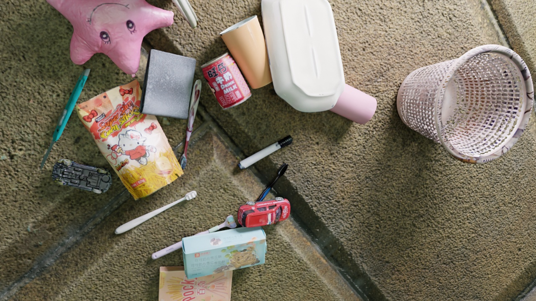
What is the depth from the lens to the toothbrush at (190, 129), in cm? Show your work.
Edges: (198, 79), (182, 168)
Real span across the view ~ 18.1 cm
Span in the image = sqrt((198 - 182)**2 + (168 - 79)**2) = 90 px
Focal length ~ 380 px
Depth = focal length * real span / span in the image = 380 * 18.1 / 90 = 76.4 cm
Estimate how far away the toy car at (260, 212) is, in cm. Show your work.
Edges: (237, 216), (290, 208)
Real span across the view ~ 11.6 cm
Span in the image = sqrt((290 - 237)**2 + (216 - 208)**2) = 54 px
Depth = focal length * real span / span in the image = 380 * 11.6 / 54 = 81.6 cm
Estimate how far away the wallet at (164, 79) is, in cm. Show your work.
Edges: (173, 53), (163, 116)
Real span across the view ~ 12.0 cm
Span in the image = sqrt((173 - 163)**2 + (116 - 53)**2) = 64 px
Depth = focal length * real span / span in the image = 380 * 12.0 / 64 = 71.2 cm
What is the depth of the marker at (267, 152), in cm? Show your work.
Edges: (238, 166), (292, 138)
Real span across the view ~ 13.0 cm
Span in the image = sqrt((292 - 238)**2 + (166 - 138)**2) = 61 px
Depth = focal length * real span / span in the image = 380 * 13.0 / 61 = 81.0 cm
